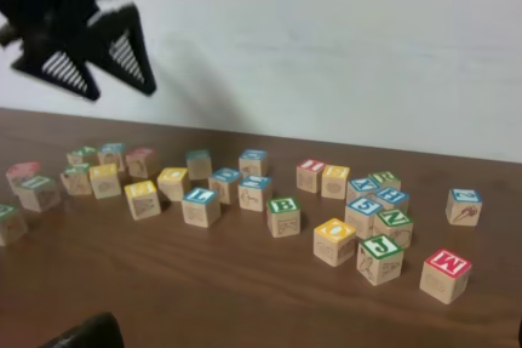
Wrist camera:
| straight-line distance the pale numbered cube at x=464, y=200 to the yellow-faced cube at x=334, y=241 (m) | 0.162 |
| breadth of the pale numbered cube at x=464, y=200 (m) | 0.036 |
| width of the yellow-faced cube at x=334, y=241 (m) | 0.040 |
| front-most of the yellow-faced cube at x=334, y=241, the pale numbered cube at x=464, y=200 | yellow-faced cube |
